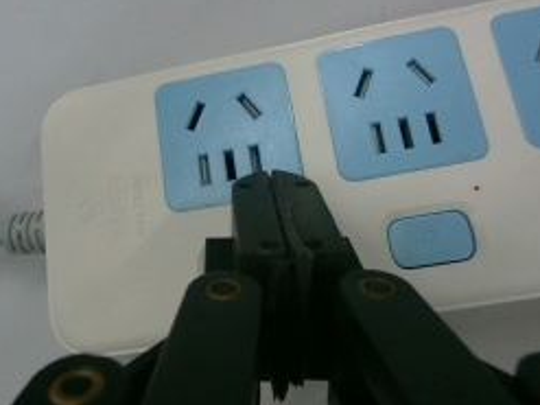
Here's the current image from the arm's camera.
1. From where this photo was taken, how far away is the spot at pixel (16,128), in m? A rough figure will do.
0.16
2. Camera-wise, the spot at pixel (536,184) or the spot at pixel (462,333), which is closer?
spot at pixel (536,184)
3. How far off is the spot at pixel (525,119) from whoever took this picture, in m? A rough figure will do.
0.11
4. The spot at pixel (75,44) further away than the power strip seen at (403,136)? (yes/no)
yes
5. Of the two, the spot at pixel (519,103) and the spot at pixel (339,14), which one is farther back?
spot at pixel (339,14)
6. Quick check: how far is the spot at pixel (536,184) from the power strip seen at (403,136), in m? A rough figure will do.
0.03
